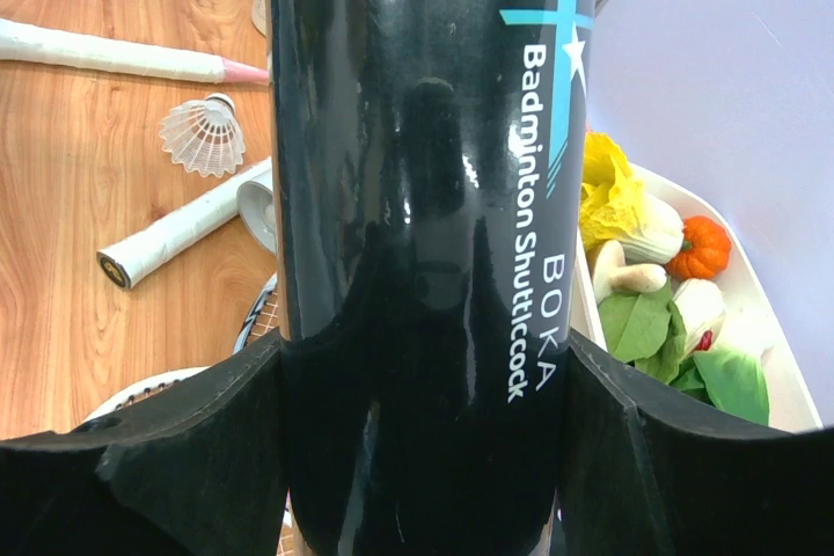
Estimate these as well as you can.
<question>A sideways reach starts at the black tube near 430,99 and ends at the white tube near 28,43. Which image direction is that, right or left?</question>
<answer>left</answer>
<question>In which direction, leftward or rightward from the camera, would a sideways sweep of the white tube near 28,43 bring it into contact with the black tube near 430,99?</question>
<answer>rightward</answer>
